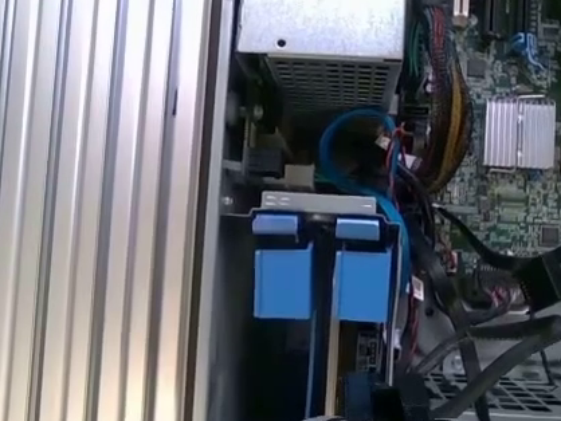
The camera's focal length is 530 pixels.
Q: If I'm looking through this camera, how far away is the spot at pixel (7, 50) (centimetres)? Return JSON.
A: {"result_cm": 39.9}
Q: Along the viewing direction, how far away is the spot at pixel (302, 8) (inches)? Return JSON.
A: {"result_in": 7.9}
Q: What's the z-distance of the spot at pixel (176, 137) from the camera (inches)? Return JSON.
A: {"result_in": 15.0}
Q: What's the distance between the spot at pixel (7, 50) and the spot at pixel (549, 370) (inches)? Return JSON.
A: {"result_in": 16.8}
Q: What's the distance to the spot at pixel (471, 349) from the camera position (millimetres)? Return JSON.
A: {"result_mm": 236}
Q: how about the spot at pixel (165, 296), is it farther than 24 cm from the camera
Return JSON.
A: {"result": true}
